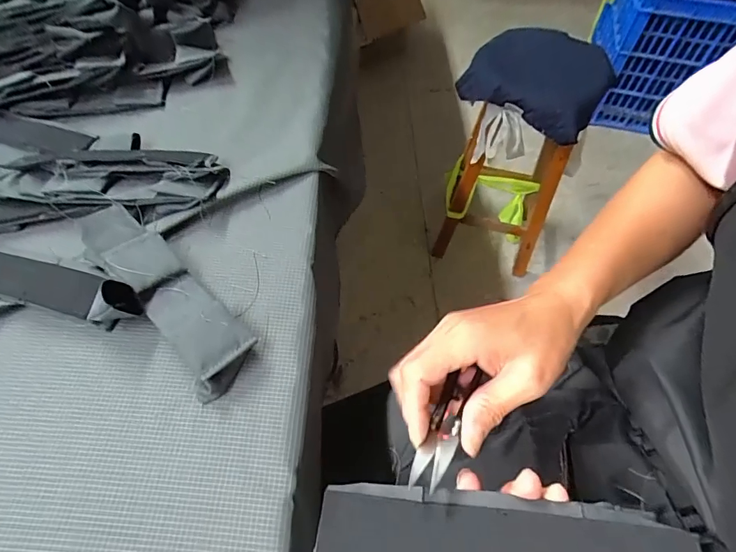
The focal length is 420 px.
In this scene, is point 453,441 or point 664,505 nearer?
point 453,441

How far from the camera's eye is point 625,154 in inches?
58.07

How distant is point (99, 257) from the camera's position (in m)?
0.346

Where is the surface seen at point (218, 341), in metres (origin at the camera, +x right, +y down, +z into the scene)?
(-0.109, 0.048, 0.304)

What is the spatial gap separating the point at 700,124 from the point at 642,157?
1.506 meters

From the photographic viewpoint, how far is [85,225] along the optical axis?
0.368 m

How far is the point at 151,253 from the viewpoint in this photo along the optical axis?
1.147ft

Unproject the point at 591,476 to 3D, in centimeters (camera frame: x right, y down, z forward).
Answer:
(15.0, 13.5, 28.0)

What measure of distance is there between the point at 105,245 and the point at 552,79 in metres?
0.860

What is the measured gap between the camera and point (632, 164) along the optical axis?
149.8 centimetres

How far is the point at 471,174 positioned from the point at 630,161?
825 mm

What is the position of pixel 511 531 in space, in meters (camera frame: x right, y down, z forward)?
(0.070, 0.125, 0.203)

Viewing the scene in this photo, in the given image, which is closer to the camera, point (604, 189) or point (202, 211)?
point (202, 211)

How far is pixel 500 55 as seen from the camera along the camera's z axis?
865 millimetres

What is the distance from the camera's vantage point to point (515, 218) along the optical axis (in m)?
1.306

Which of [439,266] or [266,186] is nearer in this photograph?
[266,186]

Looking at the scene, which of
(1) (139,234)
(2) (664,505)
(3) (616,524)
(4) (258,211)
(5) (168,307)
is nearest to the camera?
(3) (616,524)

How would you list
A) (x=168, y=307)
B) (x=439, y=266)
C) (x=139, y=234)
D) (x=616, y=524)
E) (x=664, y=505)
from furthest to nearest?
(x=439, y=266)
(x=139, y=234)
(x=168, y=307)
(x=664, y=505)
(x=616, y=524)

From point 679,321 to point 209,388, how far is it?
0.313 m

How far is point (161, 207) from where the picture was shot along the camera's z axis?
391 mm

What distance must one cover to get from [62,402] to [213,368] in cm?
12.5

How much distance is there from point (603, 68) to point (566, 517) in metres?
0.920

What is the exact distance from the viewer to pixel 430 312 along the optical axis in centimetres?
127.6
